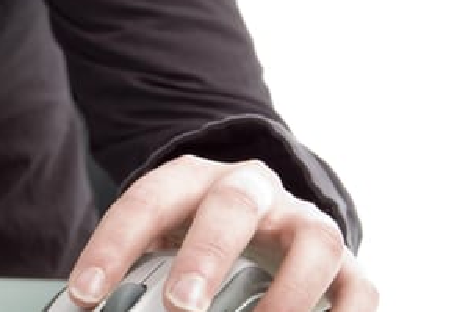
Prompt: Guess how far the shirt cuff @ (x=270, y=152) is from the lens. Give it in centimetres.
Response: 71.5 centimetres

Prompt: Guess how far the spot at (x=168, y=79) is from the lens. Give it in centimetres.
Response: 86.1 centimetres

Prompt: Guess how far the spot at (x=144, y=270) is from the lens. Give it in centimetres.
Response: 58.9 centimetres

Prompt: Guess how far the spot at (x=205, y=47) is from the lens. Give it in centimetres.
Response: 85.8 centimetres

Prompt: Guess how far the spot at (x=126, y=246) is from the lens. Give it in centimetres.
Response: 58.8 centimetres

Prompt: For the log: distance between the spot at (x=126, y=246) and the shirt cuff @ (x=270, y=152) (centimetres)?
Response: 14.6 centimetres

